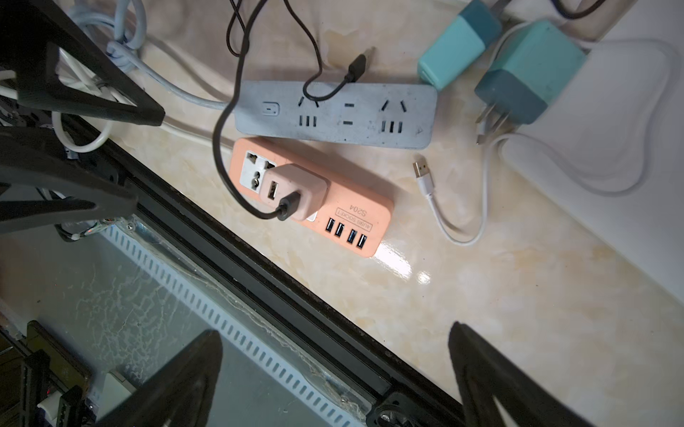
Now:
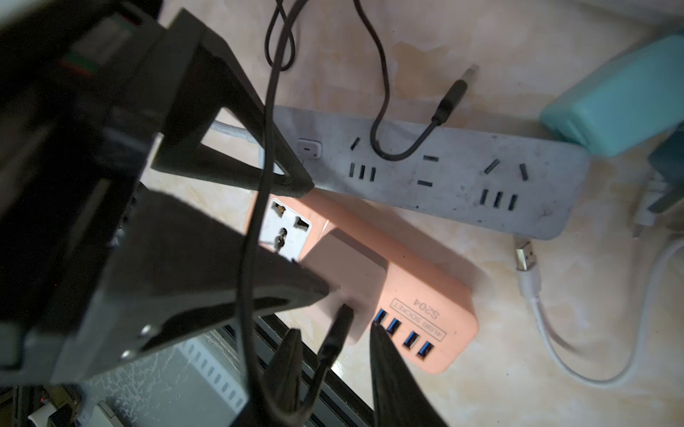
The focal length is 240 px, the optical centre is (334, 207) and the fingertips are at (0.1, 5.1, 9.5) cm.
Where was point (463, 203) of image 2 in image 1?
[372, 132]
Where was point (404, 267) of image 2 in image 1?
[342, 184]
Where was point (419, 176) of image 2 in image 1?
[343, 118]
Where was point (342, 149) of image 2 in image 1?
[293, 106]
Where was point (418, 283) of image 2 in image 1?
[351, 193]
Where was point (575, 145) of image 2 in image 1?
[429, 85]
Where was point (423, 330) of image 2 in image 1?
[358, 226]
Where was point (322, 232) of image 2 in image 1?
[282, 164]
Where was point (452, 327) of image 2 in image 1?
[375, 219]
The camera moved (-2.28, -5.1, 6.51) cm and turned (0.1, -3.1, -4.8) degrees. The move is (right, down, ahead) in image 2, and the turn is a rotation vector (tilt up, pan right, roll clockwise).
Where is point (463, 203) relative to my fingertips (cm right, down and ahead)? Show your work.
Match in image 1: (372, 132)
Lens distortion: small
Without the rotation = (372, 132) rotated by (-0.1, 3.1, 4.8) degrees = (392, 136)
Shift in x = 392 - 463 = -71 px
Pixels from centre = 392 - 334 = 58 px
Depth = (focal length * move right - pixels from centre * move ahead) / shift = (240 * (-2.28) - 58 * 6.51) / (-71) = (-547.2 - 377.58) / (-71) = -924.78 / (-71) = 13.0 cm
Right of the camera = (x - centre x) * depth / focal length = (463 - 334) * 13.0 / 240 = 7.0 cm
Down from the camera = (y - centre y) * depth / focal length = (203 - 207) * 13.0 / 240 = -0.2 cm
From the fingertips = (right, down, depth) - fingertips = (7.0, -0.2, 13.0) - (0.1, 5.1, 9.5) = (6.9, -5.3, 3.5) cm
Would the fingertips close on that exact spot? no
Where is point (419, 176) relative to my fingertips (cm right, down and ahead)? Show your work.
Match in image 1: (343, 118)
Lens distortion: small
Without the rotation = (343, 118) rotated by (-0.1, 3.1, 4.8) degrees = (363, 120)
Shift in x = 363 - 419 = -56 px
Pixels from centre = 363 - 334 = 29 px
Depth = (focal length * move right - pixels from centre * move ahead) / shift = (240 * (-2.28) - 29 * 6.51) / (-56) = (-547.2 - 188.79) / (-56) = -735.99 / (-56) = 13.1 cm
Right of the camera = (x - centre x) * depth / focal length = (419 - 334) * 13.1 / 240 = 4.6 cm
Down from the camera = (y - centre y) * depth / focal length = (176 - 207) * 13.1 / 240 = -1.7 cm
From the fingertips = (right, down, depth) - fingertips = (4.6, -1.7, 13.1) - (0.1, 5.1, 9.5) = (4.5, -6.8, 3.6) cm
Would the fingertips close on that exact spot? no
